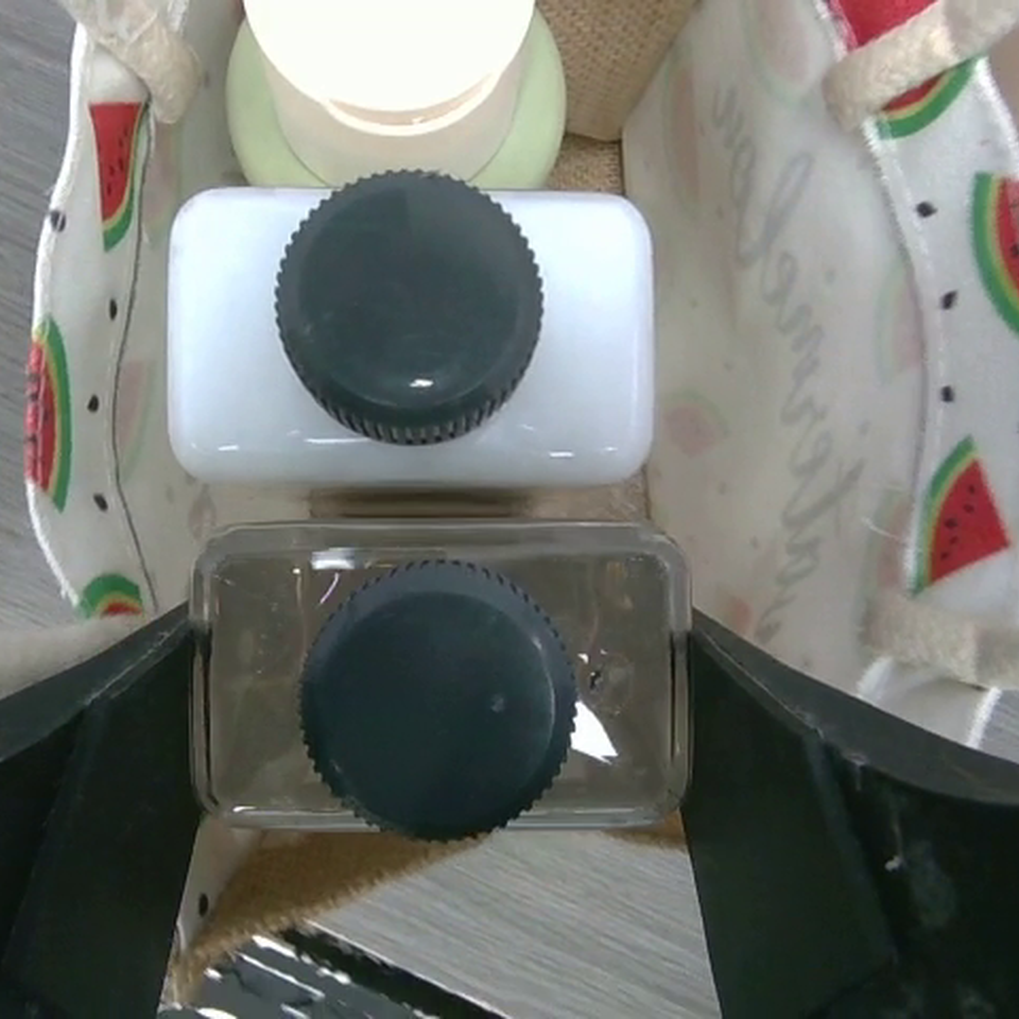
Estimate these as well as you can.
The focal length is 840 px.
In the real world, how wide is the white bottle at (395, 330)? 4.4 cm
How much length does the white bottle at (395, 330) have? 7.4 cm
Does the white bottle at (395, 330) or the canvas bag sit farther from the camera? the canvas bag
